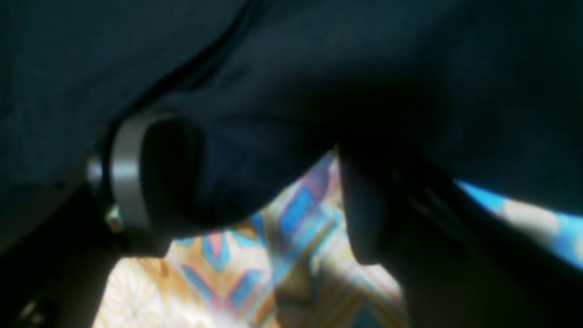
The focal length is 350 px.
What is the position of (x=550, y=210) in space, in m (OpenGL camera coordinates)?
(0.059, -0.011, -0.087)

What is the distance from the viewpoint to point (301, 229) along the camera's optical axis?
0.415ft

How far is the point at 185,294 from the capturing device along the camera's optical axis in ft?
0.503

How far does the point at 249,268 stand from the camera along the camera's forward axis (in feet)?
0.449

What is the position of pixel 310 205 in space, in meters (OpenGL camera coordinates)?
(0.006, -0.014, -0.120)

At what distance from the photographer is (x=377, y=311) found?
0.384 ft

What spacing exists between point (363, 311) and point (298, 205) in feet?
0.132

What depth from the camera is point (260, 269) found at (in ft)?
0.444

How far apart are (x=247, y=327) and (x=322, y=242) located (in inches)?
1.98

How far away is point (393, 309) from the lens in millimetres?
115

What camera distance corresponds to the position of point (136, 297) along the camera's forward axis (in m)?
0.169

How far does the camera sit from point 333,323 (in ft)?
0.407

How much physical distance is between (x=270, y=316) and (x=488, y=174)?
0.298 feet
